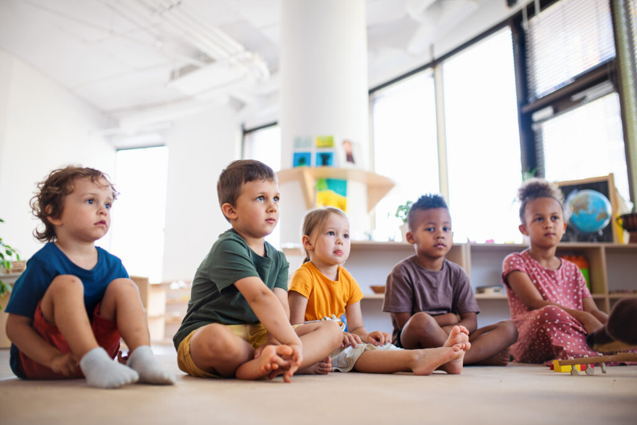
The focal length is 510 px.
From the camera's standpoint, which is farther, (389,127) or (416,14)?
(389,127)

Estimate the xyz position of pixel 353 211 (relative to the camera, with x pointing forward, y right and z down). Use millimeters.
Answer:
(3773, 257, -9)

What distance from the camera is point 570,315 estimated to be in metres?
2.02

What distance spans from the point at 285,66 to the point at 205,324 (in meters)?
3.01

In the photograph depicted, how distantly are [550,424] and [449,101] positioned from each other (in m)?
4.88

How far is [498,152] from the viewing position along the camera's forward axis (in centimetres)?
468

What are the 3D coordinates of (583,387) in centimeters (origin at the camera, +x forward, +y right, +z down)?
(112, 58, 39)

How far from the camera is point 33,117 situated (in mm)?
6473

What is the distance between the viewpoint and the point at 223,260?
1.32m

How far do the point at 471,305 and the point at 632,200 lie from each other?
2061 millimetres

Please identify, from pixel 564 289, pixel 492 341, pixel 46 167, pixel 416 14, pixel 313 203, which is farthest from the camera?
pixel 46 167

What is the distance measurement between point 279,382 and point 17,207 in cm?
622

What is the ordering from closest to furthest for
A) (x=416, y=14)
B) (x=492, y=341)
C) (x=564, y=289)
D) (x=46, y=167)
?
(x=492, y=341) → (x=564, y=289) → (x=416, y=14) → (x=46, y=167)

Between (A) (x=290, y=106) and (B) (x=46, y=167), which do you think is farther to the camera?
(B) (x=46, y=167)

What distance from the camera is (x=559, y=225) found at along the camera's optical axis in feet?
7.64

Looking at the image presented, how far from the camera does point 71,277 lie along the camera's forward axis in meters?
1.19

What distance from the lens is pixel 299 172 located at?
11.5 feet

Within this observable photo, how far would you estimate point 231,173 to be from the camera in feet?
4.89

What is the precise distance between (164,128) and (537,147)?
521 centimetres

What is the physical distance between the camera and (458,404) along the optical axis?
0.85m

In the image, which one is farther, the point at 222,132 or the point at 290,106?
the point at 222,132

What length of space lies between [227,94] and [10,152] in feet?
8.90

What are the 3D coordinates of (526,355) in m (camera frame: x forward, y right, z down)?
(2.21, 0.91, 0.62)
